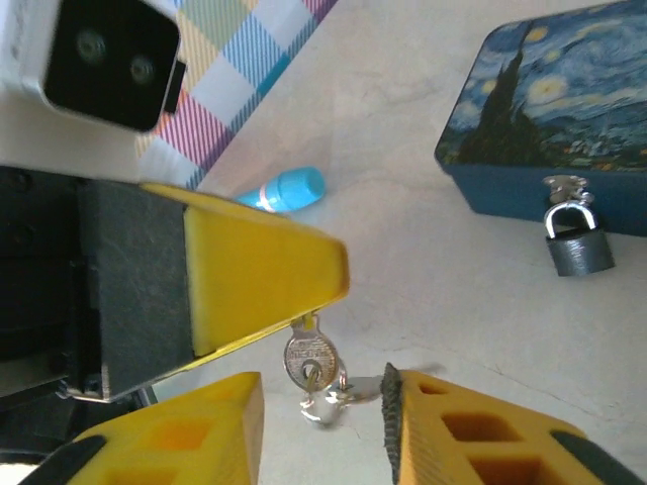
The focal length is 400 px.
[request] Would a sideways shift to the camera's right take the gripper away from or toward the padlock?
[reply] Toward.
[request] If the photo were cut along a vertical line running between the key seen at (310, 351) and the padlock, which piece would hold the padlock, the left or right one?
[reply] Right.
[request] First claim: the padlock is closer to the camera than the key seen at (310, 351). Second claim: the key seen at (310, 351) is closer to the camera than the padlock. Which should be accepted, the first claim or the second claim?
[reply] The second claim.
